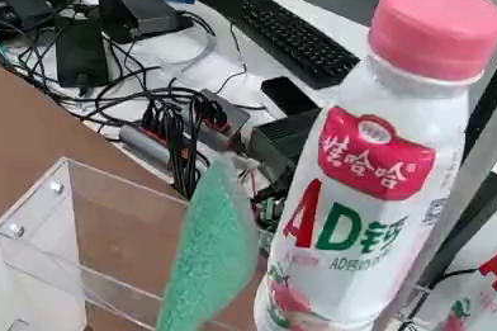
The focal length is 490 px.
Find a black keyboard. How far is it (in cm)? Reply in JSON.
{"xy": [290, 39], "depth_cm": 94.9}
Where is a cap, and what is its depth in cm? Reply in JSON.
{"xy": [438, 31], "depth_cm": 14.8}
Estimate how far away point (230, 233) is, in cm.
15.2
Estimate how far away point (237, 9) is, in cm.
81.9
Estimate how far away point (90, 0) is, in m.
1.025
